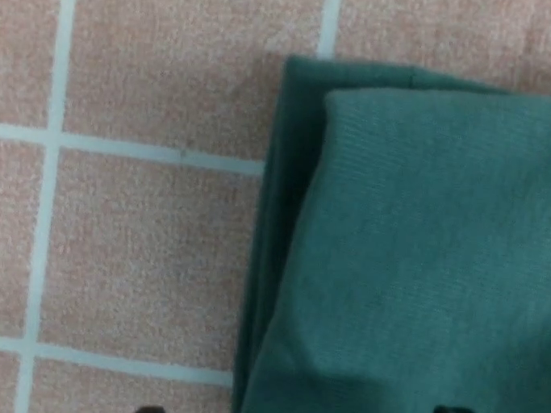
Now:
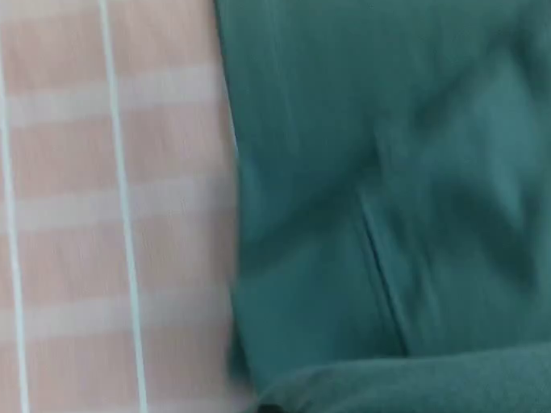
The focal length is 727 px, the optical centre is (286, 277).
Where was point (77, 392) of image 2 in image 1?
out of view
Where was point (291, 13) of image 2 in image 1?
out of view
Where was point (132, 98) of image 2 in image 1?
out of view
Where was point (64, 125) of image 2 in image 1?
out of view
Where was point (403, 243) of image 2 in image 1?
out of view
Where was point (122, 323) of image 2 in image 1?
out of view
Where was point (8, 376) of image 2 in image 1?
out of view
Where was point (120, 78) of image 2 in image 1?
out of view
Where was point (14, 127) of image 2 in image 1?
out of view
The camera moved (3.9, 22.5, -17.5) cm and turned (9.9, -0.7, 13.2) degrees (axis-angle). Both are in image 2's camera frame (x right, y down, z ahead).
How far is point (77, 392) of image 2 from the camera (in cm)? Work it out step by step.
In image 1: out of view, so can't triangulate
Depth ≈ 29.8 cm
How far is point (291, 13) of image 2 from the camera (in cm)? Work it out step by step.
In image 1: out of view, so can't triangulate
Depth ≈ 30.1 cm
